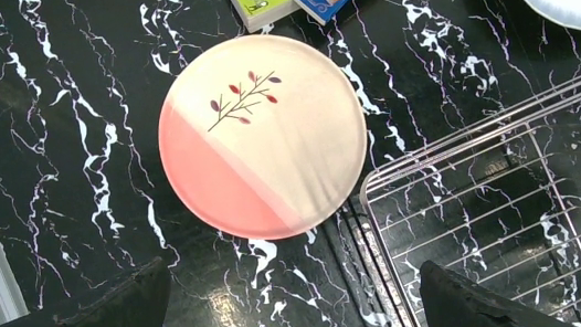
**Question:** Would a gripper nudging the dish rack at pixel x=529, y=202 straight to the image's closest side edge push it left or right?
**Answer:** right

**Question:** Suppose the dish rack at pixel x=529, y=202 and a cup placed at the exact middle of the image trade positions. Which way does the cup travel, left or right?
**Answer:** right

